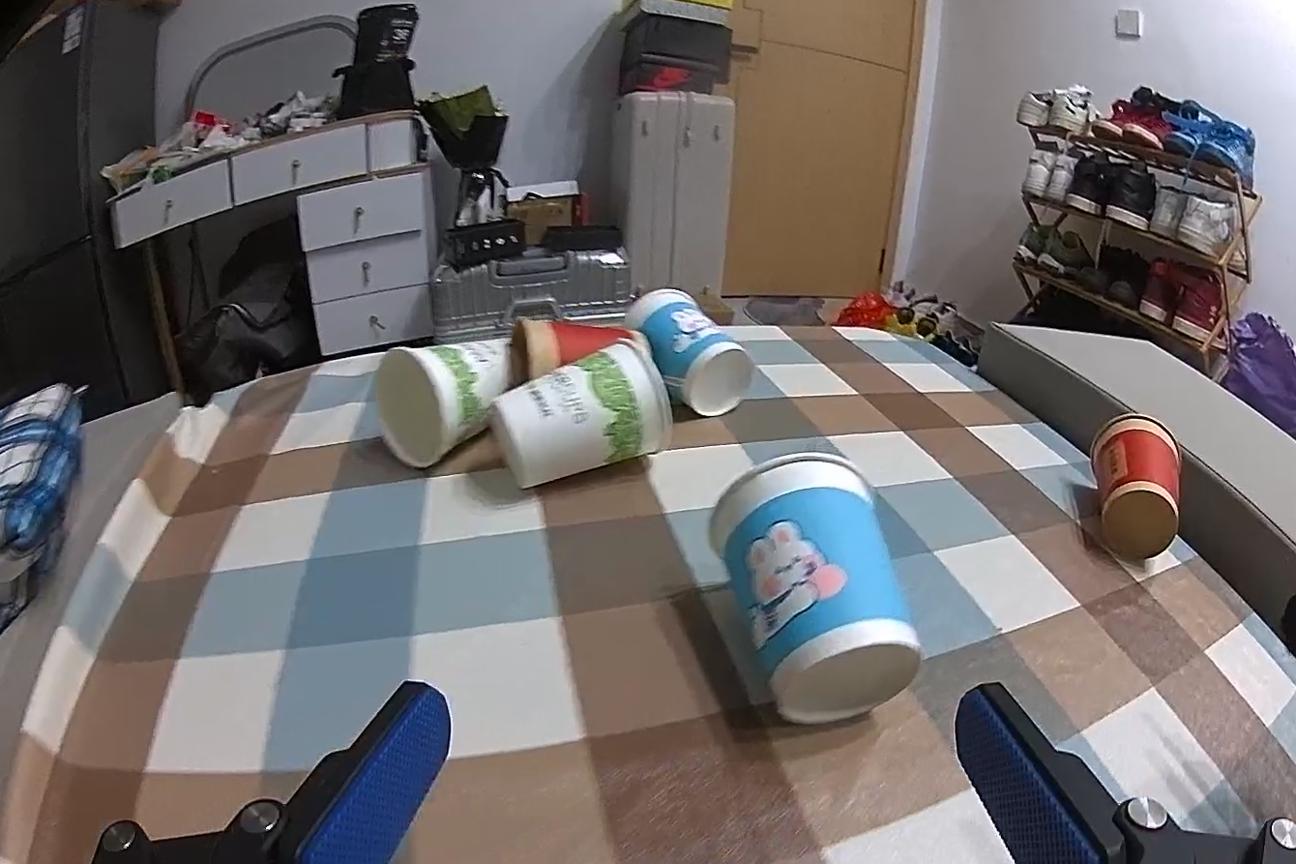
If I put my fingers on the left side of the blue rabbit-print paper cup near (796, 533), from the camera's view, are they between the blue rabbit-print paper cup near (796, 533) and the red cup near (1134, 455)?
no
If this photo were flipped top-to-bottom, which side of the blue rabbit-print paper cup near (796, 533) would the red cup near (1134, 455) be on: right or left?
right
